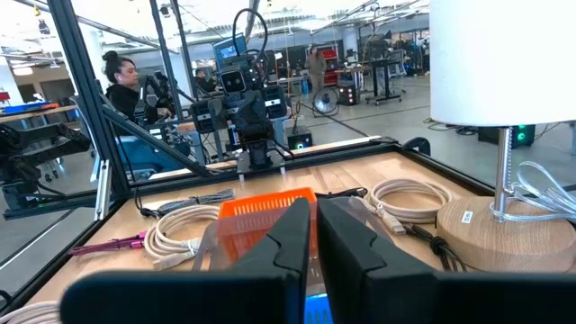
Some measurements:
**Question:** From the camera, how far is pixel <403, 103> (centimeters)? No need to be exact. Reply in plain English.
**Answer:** The depth of pixel <403, 103> is 510 cm.

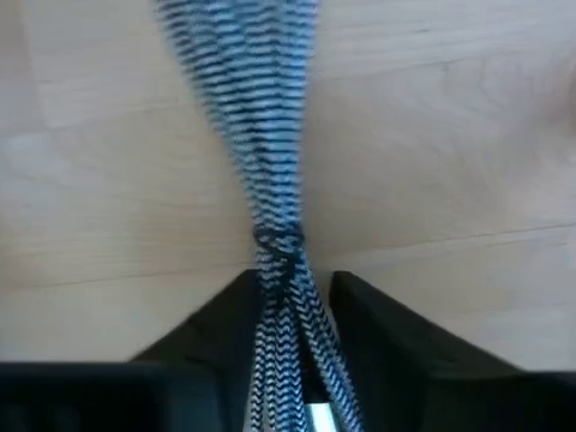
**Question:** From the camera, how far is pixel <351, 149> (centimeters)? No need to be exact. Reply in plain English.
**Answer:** The depth of pixel <351, 149> is 10 cm.

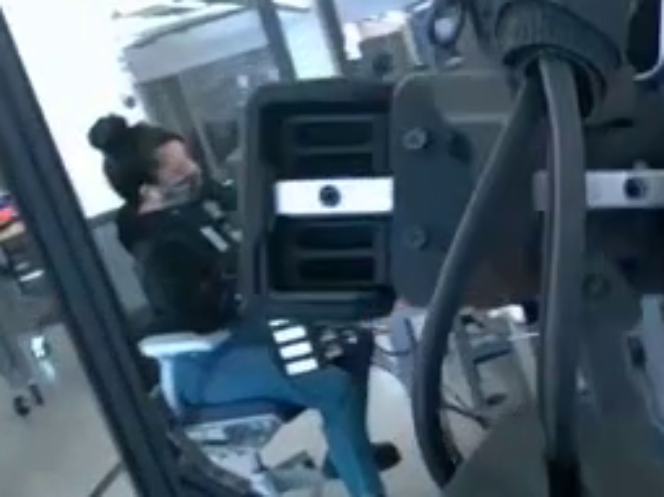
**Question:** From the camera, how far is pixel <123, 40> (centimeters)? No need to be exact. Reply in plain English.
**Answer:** The depth of pixel <123, 40> is 492 cm.

